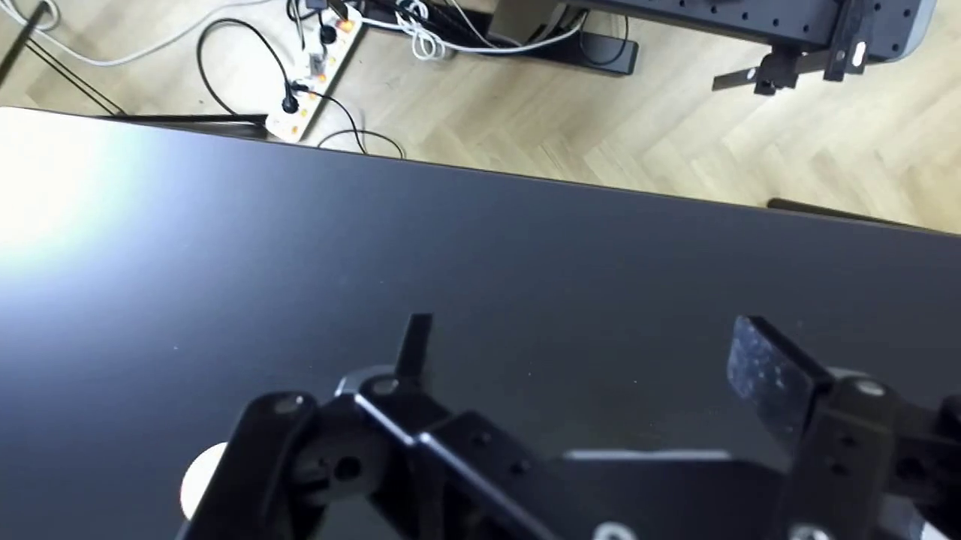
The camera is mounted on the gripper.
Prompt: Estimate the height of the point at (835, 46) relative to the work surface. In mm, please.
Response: It's 32 millimeters up.

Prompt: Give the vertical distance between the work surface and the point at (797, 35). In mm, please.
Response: It's 16 millimeters up.

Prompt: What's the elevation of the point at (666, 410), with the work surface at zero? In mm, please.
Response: Its height is 0 millimeters.

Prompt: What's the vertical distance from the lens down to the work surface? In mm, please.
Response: It's 554 millimeters up.

